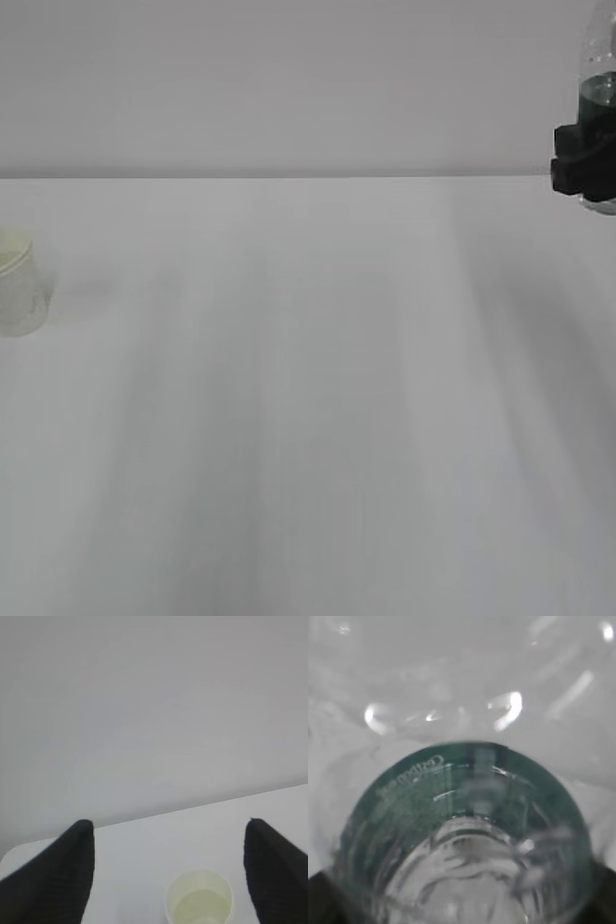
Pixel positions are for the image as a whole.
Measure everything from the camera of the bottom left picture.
If the gripper moves 4 inches in the direction it points, is it still short of the paper cup @ (200, 897), or not? -> Yes
The paper cup @ (200, 897) relative to the end effector axis, up/down, as seen from the wrist camera? -> 7.3 inches down
Is the paper cup @ (200, 897) sitting left or right of the fingertips? -> Right
